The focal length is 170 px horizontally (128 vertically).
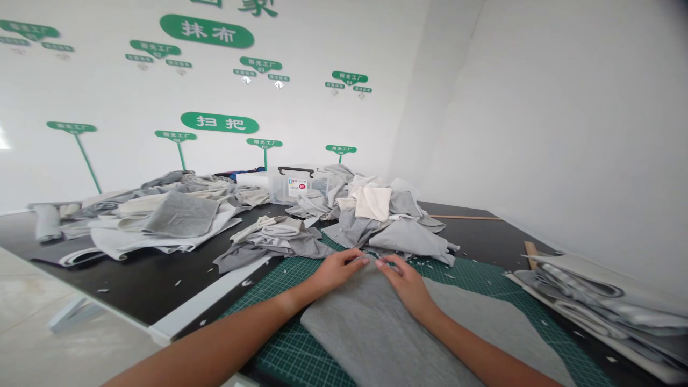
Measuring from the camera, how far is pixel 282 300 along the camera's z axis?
28.1 cm

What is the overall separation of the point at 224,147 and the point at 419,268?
2081 millimetres

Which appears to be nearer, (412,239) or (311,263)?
(311,263)

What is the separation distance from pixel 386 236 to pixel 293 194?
1.924ft

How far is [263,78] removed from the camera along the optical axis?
1.38 meters

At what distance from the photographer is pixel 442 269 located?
478 millimetres

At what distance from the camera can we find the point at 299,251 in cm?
48.0

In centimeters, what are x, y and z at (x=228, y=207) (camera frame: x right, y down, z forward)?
(-50.7, 9.4, 74.7)

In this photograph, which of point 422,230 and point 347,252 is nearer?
point 347,252

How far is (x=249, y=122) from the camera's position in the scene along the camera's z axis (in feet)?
5.21

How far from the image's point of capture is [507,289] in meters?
0.43

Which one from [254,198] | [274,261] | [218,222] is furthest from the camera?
[254,198]

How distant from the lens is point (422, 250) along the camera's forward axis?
19.34 inches

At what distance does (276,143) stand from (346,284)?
1.74 meters

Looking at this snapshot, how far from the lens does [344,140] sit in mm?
1687

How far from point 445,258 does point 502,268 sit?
0.20 m

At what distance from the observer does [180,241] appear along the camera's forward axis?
494 mm

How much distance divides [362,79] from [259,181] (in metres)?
1.46

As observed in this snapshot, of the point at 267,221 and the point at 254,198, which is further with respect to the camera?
the point at 254,198

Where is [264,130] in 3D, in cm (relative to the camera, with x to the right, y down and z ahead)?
(-75.4, -80.9, 163.6)

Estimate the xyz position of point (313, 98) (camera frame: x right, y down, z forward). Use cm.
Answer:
(-24.0, -111.9, 148.2)

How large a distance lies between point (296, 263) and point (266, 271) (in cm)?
7.7

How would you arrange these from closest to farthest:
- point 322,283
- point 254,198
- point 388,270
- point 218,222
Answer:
point 322,283 → point 388,270 → point 218,222 → point 254,198
